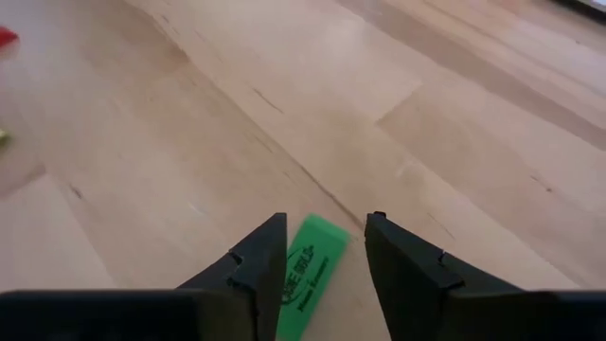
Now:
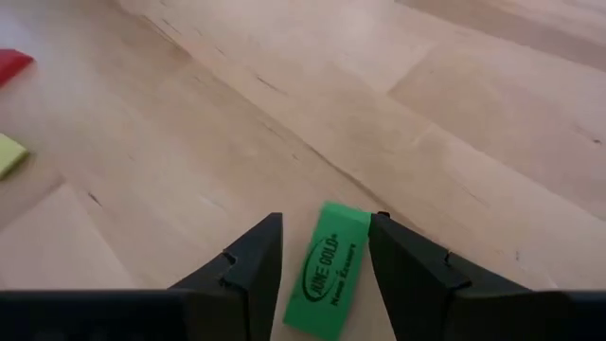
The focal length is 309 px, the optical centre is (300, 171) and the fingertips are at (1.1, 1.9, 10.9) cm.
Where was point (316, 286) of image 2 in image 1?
[287, 291]
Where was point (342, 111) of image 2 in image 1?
[332, 134]
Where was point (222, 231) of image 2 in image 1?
[207, 237]
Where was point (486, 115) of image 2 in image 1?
[461, 155]
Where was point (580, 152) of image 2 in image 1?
[536, 199]
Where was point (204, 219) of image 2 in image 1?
[189, 224]
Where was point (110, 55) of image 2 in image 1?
[102, 45]
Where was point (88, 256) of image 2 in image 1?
[68, 253]
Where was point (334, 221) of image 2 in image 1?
[313, 233]
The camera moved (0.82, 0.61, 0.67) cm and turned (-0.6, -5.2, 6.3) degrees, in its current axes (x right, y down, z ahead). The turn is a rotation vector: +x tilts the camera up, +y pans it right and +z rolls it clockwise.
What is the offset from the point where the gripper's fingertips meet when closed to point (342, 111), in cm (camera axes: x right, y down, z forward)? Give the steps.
In image 1: (332, 134)
Lens distortion: small
With the camera's turn undone = (332, 134) rotated by (0.6, 5.2, -6.3) degrees = (356, 125)
Disparity in x = 356 − 342 = 14 px
Pixels from centre = 356 − 300 = 56 px
Depth = (focal length × move right − pixels from centre × move ahead) / disparity = (309 × 0.82 − 56 × 0.67) / 14 = (253.38 − 37.52) / 14 = 215.86 / 14 = 15.4 cm
Right of the camera = (x − centre x) × depth / focal length = (342 − 300) × 15.4 / 309 = 2.1 cm
Down from the camera = (y − centre y) × depth / focal length = (111 − 171) × 15.4 / 309 = -3.0 cm
Offset = (right, down, depth) − fingertips = (2.1, -3.0, 15.4) − (1.1, 1.9, 10.9) = (1.0, -4.9, 4.5) cm
Would the fingertips close on that exact spot? no
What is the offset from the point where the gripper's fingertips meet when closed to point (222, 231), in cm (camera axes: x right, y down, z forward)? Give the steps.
In image 1: (207, 237)
Lens distortion: small
With the camera's turn undone = (207, 237) rotated by (0.6, 5.2, -6.3) degrees = (244, 240)
Disparity in x = 244 − 222 = 22 px
Pixels from centre = 244 − 300 = -56 px
Depth = (focal length × move right − pixels from centre × move ahead) / disparity = (309 × 0.82 − (-56) × 0.67) / 22 = (253.38 − (-37.52)) / 22 = 290.9 / 22 = 13.2 cm
Right of the camera = (x − centre x) × depth / focal length = (222 − 300) × 13.2 / 309 = -3.3 cm
Down from the camera = (y − centre y) × depth / focal length = (231 − 171) × 13.2 / 309 = 2.6 cm
Offset = (right, down, depth) − fingertips = (-3.3, 2.6, 13.2) − (1.1, 1.9, 10.9) = (-4.4, 0.7, 2.3) cm
Would the fingertips close on that exact spot? no
